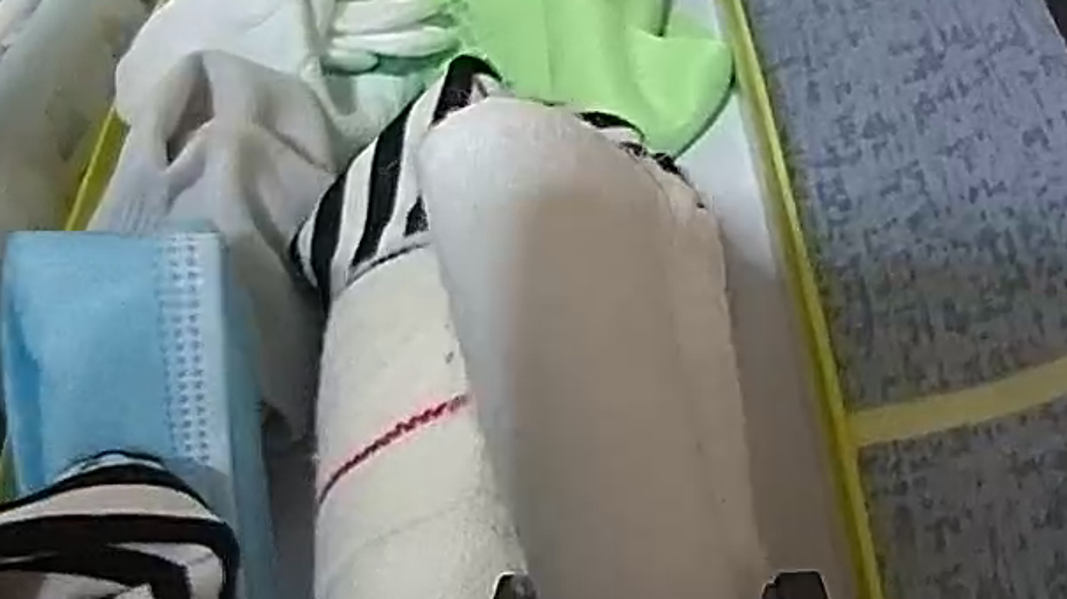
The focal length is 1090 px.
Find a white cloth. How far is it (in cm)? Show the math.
Position in the image: (582, 265)
Endpoints: (529, 558), (754, 517)
Apparent span = √((754 − 529)² + (558 − 517)²) = 229 px
Physical span ≈ 2.5 cm
Depth = focal length × physical span ÷ apparent span = 1090 × 2.5 ÷ 229 = 11.9 cm
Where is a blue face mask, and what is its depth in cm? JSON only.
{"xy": [122, 335], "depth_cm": 14.3}
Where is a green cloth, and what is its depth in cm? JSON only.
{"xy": [582, 34], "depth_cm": 22.8}
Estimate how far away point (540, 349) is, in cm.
11.4
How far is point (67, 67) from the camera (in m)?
0.241
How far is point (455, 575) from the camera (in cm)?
13.0
